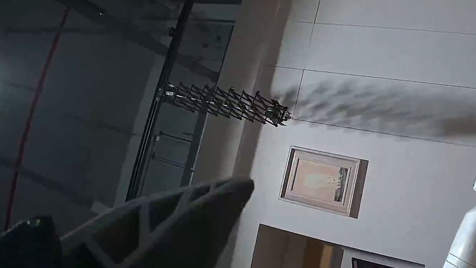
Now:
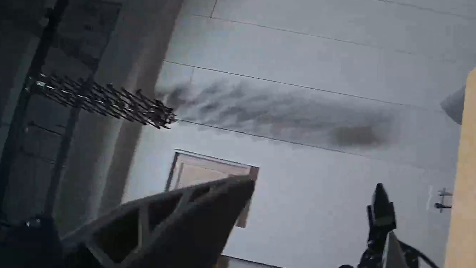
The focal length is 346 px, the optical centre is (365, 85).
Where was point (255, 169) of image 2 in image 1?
[364, 162]
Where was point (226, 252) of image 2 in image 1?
[339, 242]
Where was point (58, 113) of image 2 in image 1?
[186, 120]
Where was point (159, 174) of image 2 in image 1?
[278, 171]
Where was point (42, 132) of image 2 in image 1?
[171, 139]
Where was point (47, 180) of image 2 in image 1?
[177, 181]
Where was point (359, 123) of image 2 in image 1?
[464, 114]
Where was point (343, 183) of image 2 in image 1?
[451, 175]
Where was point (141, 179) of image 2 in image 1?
[262, 176]
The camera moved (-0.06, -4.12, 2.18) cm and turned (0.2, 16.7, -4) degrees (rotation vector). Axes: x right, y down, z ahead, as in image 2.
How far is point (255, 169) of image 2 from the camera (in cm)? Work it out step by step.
Match in image 1: (364, 162)
Lens distortion: small
Corrected for the turn = (364, 162) rotated by (-0.2, -16.7, 4) degrees = (254, 163)
Disparity in y = 163 - 169 = -6 px, too small to triangulate
Depth by eye ≈ 224.7 cm
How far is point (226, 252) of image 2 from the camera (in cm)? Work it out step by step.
Match in image 1: (339, 242)
Lens distortion: too large to triangulate
Depth by eye ≈ 209.3 cm
